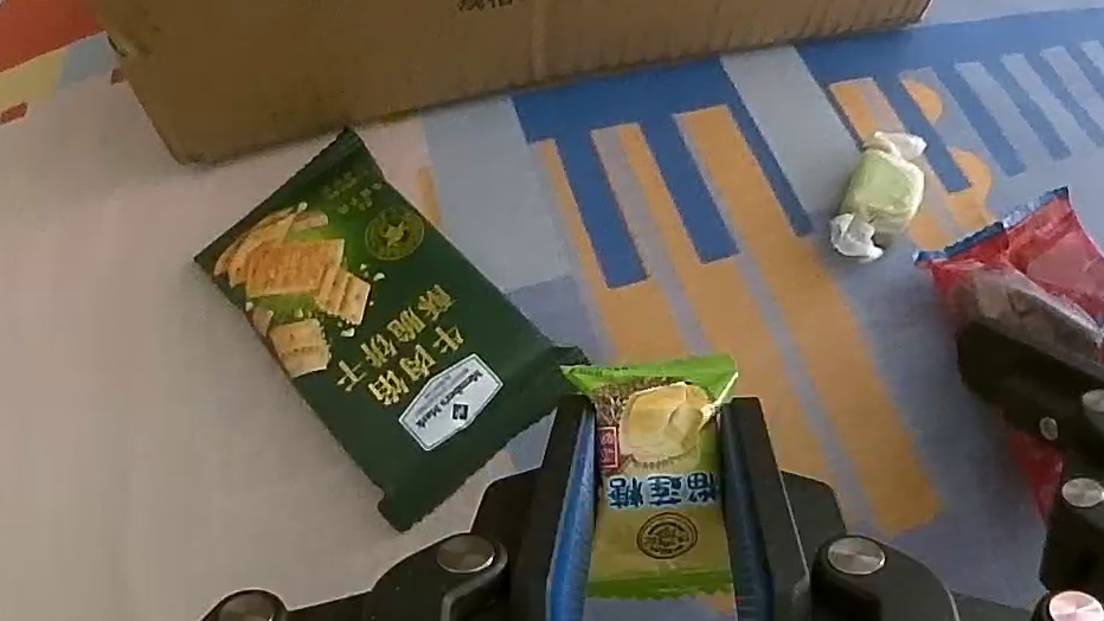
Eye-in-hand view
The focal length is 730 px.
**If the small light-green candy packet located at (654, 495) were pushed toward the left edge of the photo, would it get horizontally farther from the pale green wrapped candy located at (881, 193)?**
yes

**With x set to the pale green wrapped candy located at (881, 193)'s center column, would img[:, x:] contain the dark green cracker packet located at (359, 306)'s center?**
no

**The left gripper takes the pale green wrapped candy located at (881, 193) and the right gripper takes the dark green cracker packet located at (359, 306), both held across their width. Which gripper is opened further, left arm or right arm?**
right arm

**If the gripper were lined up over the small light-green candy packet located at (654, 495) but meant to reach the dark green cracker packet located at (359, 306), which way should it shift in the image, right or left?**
left

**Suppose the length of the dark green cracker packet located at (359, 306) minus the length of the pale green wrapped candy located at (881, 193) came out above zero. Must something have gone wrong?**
no

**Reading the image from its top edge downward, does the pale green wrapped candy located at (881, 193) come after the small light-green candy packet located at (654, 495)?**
no

